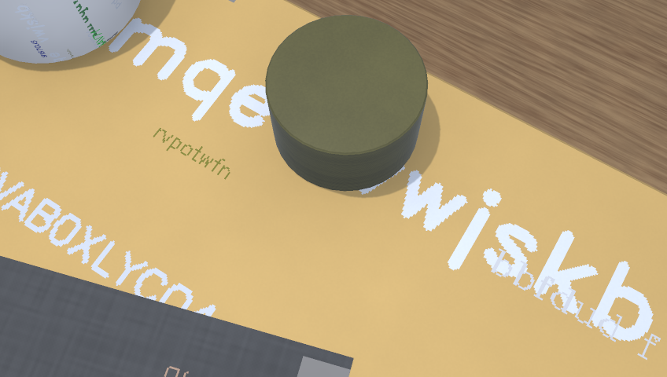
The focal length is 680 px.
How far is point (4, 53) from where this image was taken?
0.904 feet

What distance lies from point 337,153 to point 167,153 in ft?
0.25

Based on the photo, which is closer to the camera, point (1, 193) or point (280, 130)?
point (280, 130)

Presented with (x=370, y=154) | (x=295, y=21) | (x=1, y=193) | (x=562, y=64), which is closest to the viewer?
(x=370, y=154)

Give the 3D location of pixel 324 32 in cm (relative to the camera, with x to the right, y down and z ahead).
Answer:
(-0.3, -5.7, 25.0)

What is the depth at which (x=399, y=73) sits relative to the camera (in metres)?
0.24

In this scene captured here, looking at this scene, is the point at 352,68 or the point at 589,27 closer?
the point at 352,68

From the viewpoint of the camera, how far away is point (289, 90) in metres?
0.24

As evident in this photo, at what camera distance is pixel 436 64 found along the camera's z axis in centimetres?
119.2

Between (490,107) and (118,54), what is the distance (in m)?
0.16

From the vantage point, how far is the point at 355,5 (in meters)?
1.24

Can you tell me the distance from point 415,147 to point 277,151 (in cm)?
5.4

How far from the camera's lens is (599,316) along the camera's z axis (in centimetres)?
24.2

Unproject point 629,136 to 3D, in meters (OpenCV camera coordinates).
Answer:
(0.492, -0.087, 1.134)

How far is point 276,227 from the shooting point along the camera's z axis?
0.26 metres

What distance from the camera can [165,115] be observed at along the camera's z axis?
0.28 m

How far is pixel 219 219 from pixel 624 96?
1.07 m

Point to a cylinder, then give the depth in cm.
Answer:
(346, 101), 23.8 cm
